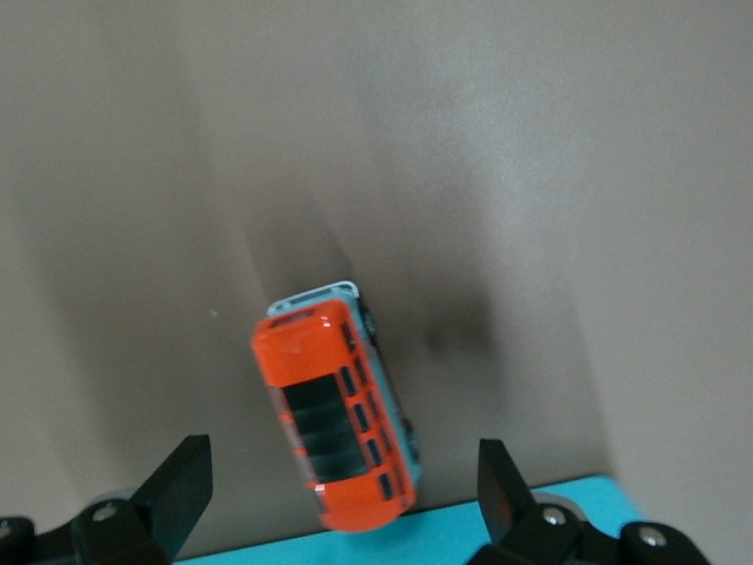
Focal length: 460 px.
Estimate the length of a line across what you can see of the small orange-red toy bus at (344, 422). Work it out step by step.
Physical size ≈ 11.9 cm
Opposite edges: (297, 294), (382, 525)
Size in pixels = √((382 - 297)² + (525 - 294)²) = 246 px
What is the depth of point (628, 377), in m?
0.23
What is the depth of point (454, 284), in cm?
23.4
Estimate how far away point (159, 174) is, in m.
0.24
